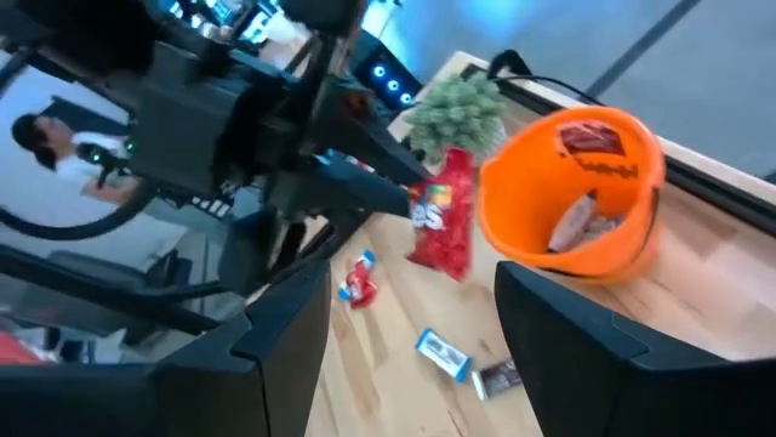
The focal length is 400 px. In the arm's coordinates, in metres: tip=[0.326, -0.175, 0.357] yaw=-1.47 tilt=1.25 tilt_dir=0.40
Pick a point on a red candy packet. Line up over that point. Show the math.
Red candy packet: pixel (440, 196)
Spot straight below the gripper: below the picture
Offset right in the picture ≈ -0.009 m
Offset up in the picture ≈ 0.066 m
Picture right, in the arm's axes = (cos(yaw), sin(yaw)) = (cos(-1.47), sin(-1.47)) = (0.101, -0.995)
Picture up, in the arm's axes = (-sin(yaw), cos(yaw)) = (0.995, 0.101)
Move = offset right × picture right + offset up × picture up = -0.009 × (0.101, -0.995) + 0.066 × (0.995, 0.101) = (0.065, 0.016) m
Goal = tip + move = (0.326, -0.175) + (0.065, 0.016) = (0.391, -0.159) m
Distance to move = √(0.065² + 0.016²) = 0.067 m
Lined up already (within 0.02 m)? 0.067 ≥ 0.02, so no
